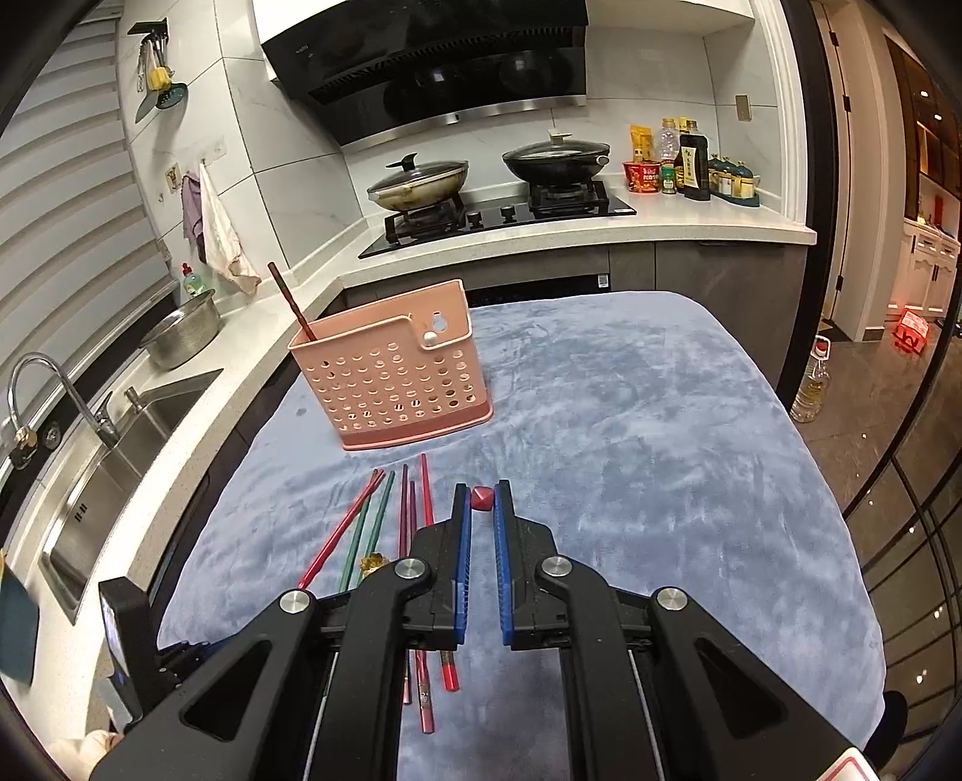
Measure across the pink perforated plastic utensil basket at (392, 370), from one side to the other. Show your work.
Actual size ≈ 16.1 cm
Edge pixels: (372, 303), (411, 442)
Apparent size = √((411 − 372)² + (442 − 303)²) = 144 px
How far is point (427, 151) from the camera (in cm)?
113.9
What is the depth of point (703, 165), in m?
0.82
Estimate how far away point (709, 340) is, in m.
0.43
